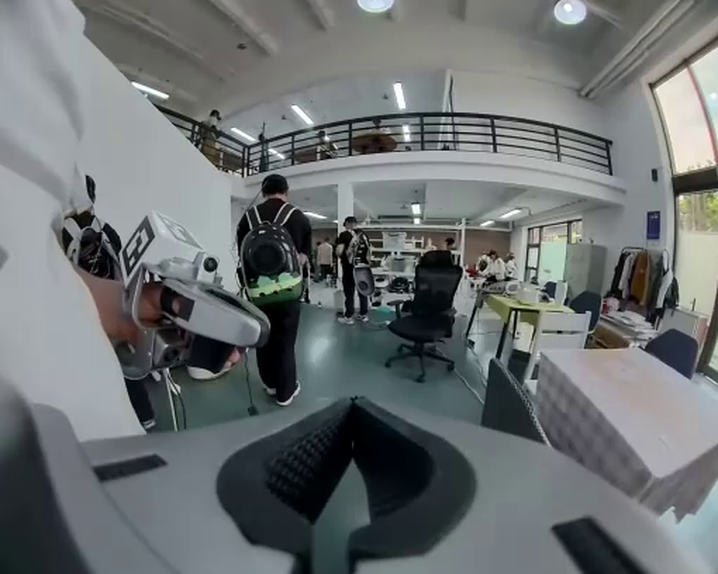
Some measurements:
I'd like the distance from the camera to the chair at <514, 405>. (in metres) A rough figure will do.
roughly 0.4 m
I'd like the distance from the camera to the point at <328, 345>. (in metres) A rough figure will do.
roughly 2.6 m
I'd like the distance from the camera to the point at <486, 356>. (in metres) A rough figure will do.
roughly 2.1 m
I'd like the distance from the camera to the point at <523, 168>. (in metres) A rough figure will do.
roughly 2.8 m
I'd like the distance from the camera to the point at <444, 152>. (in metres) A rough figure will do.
roughly 3.0 m
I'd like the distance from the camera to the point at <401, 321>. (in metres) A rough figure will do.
roughly 2.1 m
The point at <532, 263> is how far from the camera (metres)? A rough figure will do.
roughly 5.0 m
